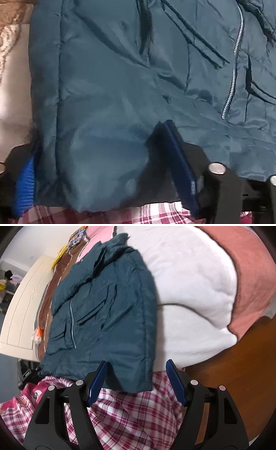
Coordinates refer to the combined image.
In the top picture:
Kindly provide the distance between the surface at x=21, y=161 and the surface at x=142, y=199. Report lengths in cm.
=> 5.9 centimeters
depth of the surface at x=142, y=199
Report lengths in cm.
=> 10.2 centimeters
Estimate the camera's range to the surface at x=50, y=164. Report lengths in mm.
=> 86 millimeters
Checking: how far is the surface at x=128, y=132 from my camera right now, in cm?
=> 10.7 centimeters
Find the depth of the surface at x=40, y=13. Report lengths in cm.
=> 9.9 centimeters
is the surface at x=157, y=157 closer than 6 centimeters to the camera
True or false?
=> False
